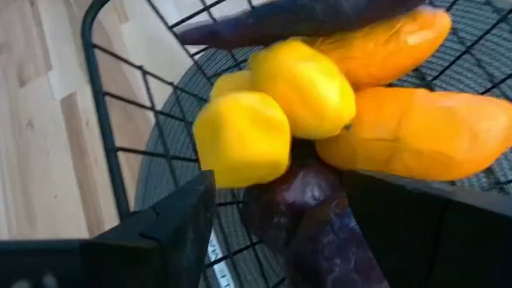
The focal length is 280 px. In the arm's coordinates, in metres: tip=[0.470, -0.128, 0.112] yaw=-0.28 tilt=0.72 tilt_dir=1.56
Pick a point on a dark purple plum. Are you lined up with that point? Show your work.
Dark purple plum: pixel (298, 206)
Where the gripper would land, going straight down: (296, 195)
Error right in the picture ≈ 0.001 m
Error up in the picture ≈ -0.006 m
Picture right, in the arm's axes = (cos(yaw), sin(yaw)) = (cos(-0.28), sin(-0.28)) = (0.961, -0.276)
Picture up, in the arm's axes = (-sin(yaw), cos(yaw)) = (0.276, 0.961)
Move = error right × picture right + error up × picture up = 0.001 × (0.961, -0.276) + (-0.006) × (0.276, 0.961) = (-0.001, -0.006) m
Goal = tip + move = (0.470, -0.128) + (-0.001, -0.006) = (0.469, -0.134) m
Distance to move = √((-0.001)² + (-0.006)²) = 0.006 m
Lined up (within 0.02 m)? 0.006 < 0.02, so yes
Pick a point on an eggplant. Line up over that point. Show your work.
Eggplant: pixel (321, 7)
Where the gripper would land, going straight down: (296, 195)
Error right in the picture ≈ 0.020 m
Error up in the picture ≈ 0.096 m
Picture right, in the arm's axes = (cos(yaw), sin(yaw)) = (cos(-0.28), sin(-0.28)) = (0.961, -0.276)
Picture up, in the arm's axes = (-sin(yaw), cos(yaw)) = (0.276, 0.961)
Move = error right × picture right + error up × picture up = 0.020 × (0.961, -0.276) + 0.096 × (0.276, 0.961) = (0.046, 0.087) m
Goal = tip + move = (0.470, -0.128) + (0.046, 0.087) = (0.516, -0.041) m
Distance to move = √(0.046² + 0.087²) = 0.098 m
Lined up before moving (within 0.02 m)? 0.098 ≥ 0.02, so no
